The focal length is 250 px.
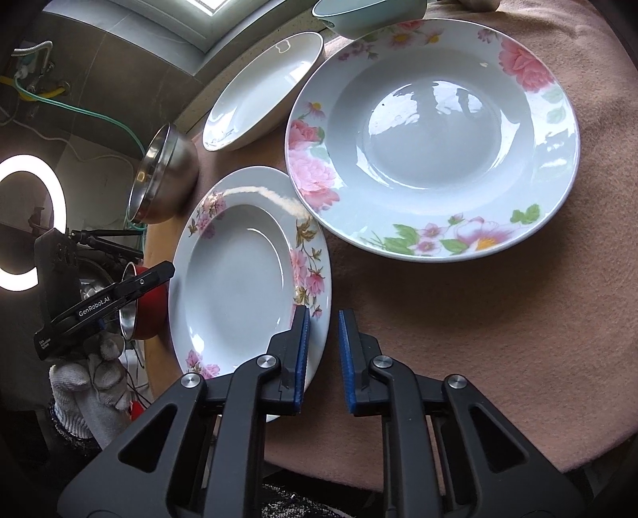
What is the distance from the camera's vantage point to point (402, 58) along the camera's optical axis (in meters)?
0.13

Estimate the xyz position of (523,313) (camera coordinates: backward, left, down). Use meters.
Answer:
(-0.088, -0.101, 0.031)

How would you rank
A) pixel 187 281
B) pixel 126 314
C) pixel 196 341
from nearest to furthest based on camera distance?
pixel 196 341
pixel 187 281
pixel 126 314

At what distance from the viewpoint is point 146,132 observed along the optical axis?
18.12 inches

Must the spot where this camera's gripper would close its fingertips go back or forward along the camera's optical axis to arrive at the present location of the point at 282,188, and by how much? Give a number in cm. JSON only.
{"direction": "forward", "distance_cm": 2.8}

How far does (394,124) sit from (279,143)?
107mm

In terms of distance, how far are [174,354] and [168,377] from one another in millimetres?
53

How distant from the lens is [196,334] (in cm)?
20.1

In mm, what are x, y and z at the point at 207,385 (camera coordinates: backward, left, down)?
(-68, 38, 45)

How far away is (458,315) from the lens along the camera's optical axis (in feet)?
0.36

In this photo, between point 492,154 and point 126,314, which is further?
point 126,314

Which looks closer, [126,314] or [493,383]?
[493,383]

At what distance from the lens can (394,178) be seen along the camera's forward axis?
137mm

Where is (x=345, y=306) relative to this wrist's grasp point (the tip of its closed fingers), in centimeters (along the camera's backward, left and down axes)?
(-1.6, -1.4, -0.4)

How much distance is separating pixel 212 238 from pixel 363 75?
190 millimetres

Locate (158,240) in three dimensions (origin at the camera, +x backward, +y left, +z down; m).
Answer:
(-0.336, 0.262, -0.019)

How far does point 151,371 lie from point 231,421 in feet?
1.29

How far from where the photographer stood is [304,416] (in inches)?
5.69

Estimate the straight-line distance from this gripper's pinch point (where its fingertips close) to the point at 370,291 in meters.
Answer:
0.03

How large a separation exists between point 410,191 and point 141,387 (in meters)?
0.67

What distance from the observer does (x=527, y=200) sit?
0.08 meters

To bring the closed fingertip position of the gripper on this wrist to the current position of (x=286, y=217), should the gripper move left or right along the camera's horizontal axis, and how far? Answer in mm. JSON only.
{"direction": "left", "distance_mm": 23}

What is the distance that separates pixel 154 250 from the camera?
340 mm

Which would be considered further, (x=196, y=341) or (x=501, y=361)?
(x=196, y=341)

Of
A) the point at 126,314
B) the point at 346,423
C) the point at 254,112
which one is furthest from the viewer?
the point at 126,314

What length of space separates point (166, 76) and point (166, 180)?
0.32m

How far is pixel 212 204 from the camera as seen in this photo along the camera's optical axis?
210mm
